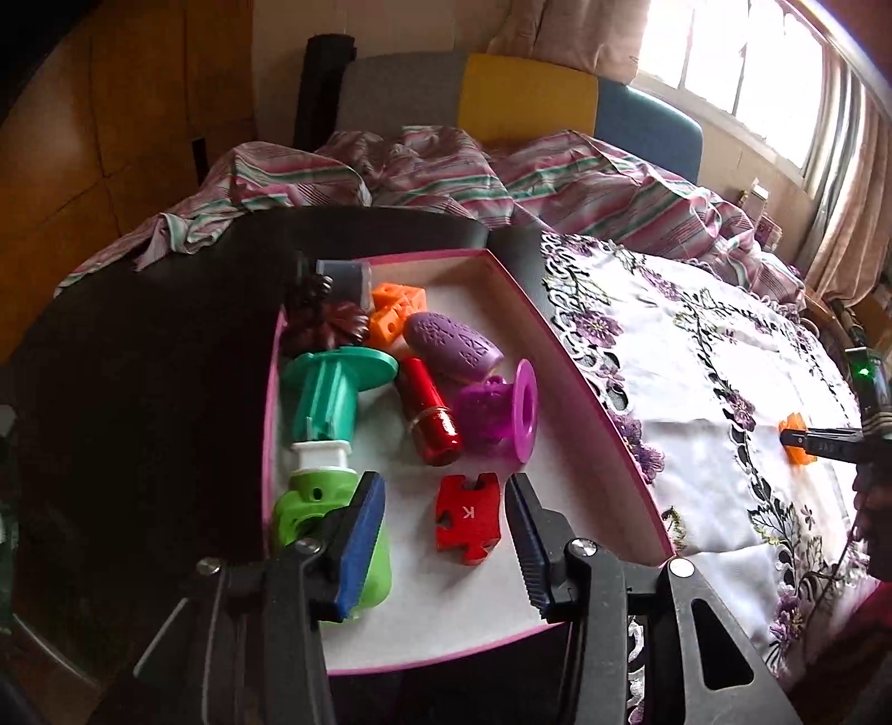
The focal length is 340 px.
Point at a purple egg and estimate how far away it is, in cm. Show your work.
Location: (456, 351)
Edges: (404, 325), (492, 369)
Size in pixels = √((492 − 404)² + (369 − 325)²) = 98 px
Physical size ≈ 6.8 cm
Distance = focal length × physical size / size in pixels = 340 × 6.8 / 98 = 23.6 cm
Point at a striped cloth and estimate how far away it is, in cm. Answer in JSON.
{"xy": [568, 182], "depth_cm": 58.9}
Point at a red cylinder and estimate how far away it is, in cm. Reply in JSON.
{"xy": [432, 424], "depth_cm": 18.6}
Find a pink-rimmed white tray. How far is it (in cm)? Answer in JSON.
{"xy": [444, 608], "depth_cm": 14.1}
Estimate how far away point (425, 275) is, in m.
0.31
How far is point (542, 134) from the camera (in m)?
0.71
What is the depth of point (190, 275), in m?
0.34
